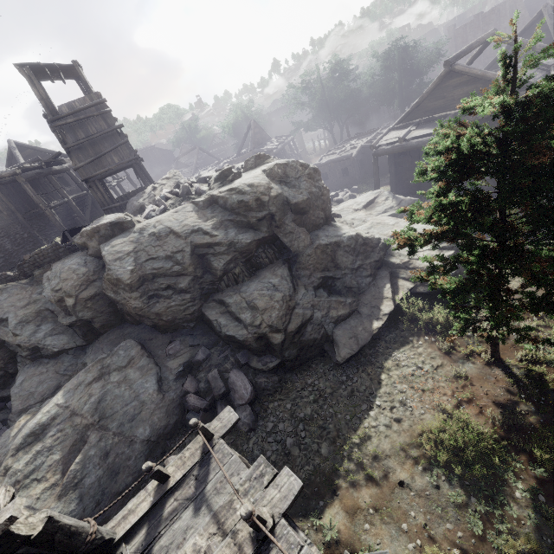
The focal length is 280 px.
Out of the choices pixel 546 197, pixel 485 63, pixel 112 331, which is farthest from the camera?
pixel 485 63

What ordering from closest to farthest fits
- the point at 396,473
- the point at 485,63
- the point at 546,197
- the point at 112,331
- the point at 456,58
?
the point at 546,197 → the point at 396,473 → the point at 112,331 → the point at 456,58 → the point at 485,63

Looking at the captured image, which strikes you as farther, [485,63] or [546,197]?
[485,63]

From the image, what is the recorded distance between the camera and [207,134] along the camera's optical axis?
7012 centimetres

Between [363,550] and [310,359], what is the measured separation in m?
5.54

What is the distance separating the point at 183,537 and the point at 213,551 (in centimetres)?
79

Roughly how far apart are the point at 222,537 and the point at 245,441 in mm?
4032

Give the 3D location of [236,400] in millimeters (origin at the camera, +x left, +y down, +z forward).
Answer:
(1405, 4307, 9672)

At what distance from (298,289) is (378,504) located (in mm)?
6974

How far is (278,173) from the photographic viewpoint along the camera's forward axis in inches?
499

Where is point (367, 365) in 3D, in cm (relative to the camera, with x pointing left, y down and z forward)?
(-320, 314, 980)

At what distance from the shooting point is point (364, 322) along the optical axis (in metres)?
10.6

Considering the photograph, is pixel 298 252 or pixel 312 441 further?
pixel 298 252

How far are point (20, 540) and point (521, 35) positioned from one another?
37993 mm

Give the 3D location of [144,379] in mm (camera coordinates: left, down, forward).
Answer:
(4917, 3796, 10250)

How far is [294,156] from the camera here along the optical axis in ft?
130

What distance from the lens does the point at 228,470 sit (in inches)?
226

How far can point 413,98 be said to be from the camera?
3438 cm

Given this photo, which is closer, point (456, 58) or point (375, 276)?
point (375, 276)

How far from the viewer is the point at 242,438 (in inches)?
351

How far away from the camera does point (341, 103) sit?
40.1 meters

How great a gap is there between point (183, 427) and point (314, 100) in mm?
44193

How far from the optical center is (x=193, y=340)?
452 inches
